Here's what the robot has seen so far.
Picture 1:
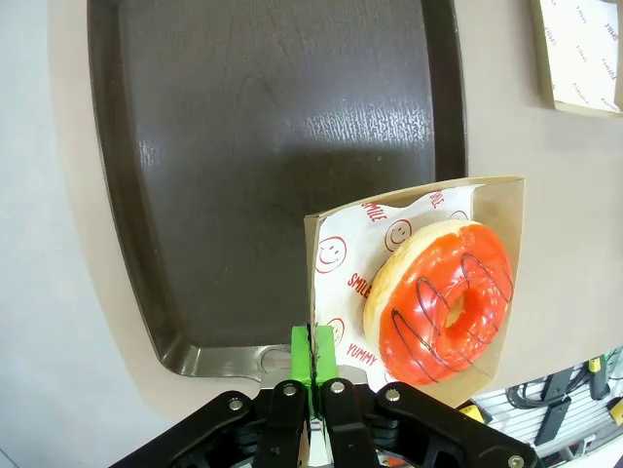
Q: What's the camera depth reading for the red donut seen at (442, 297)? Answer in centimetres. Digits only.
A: 15.5
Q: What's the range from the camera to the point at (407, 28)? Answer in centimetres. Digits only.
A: 23.6
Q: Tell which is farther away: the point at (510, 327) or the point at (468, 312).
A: point at (510, 327)
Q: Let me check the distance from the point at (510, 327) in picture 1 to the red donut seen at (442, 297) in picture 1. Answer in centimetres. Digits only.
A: 24.9
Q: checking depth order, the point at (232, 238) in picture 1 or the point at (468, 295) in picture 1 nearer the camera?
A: point at (468, 295) in picture 1
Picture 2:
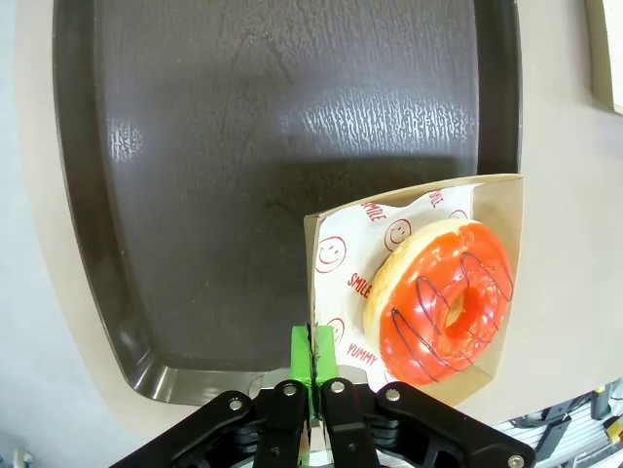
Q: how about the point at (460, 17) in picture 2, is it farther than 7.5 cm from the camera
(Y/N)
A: Y
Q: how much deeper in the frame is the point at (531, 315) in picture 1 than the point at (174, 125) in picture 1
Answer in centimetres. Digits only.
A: 6.9
